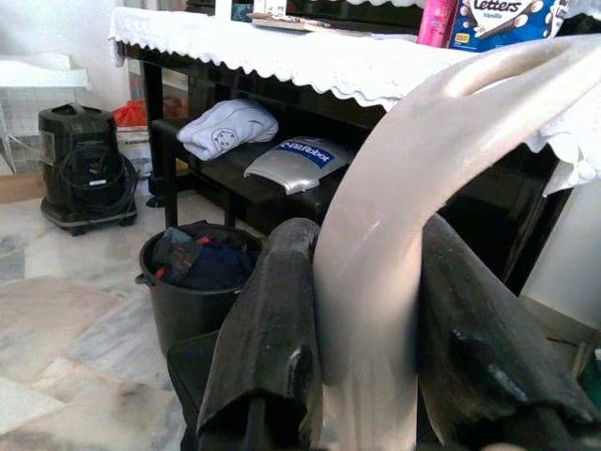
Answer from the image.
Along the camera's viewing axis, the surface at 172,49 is 1037 mm out.
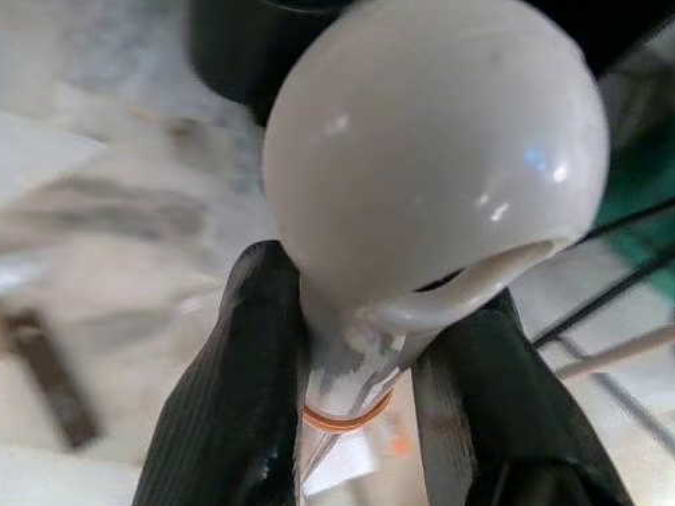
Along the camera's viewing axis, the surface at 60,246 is 788 mm out.
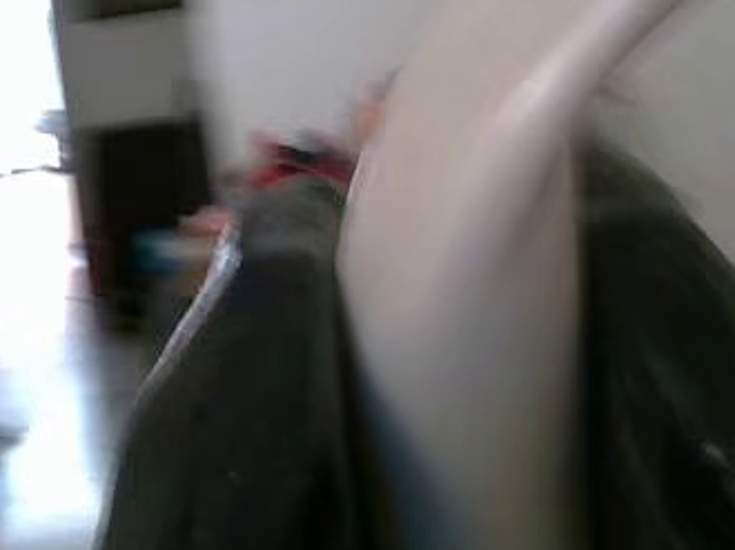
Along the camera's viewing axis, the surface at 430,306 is 63 mm out.
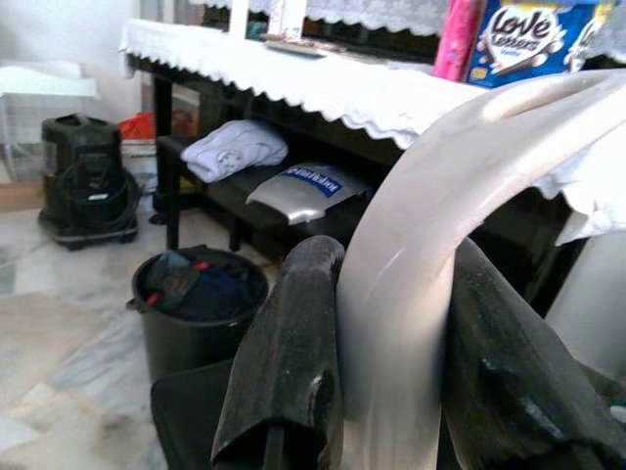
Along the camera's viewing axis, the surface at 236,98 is 933 mm out.
